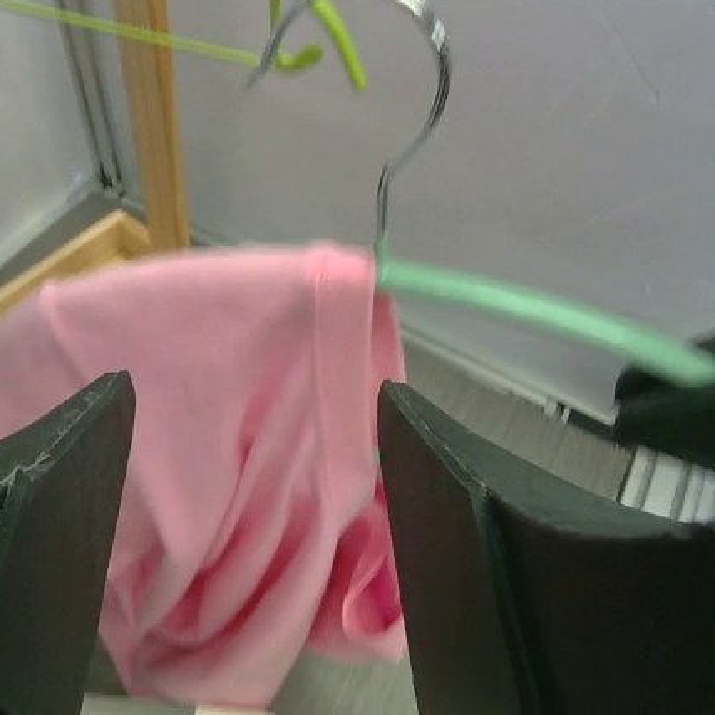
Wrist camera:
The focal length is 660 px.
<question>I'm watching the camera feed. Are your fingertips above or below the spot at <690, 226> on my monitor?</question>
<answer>In the photo, the fingertips are below the spot at <690, 226>.</answer>
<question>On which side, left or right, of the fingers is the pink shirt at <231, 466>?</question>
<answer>Left, that's it.</answer>
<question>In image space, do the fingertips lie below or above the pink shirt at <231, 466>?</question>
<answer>In the image, the fingertips are above the pink shirt at <231, 466>.</answer>
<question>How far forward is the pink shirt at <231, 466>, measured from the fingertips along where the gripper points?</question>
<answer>I'd say 4.2 cm.</answer>
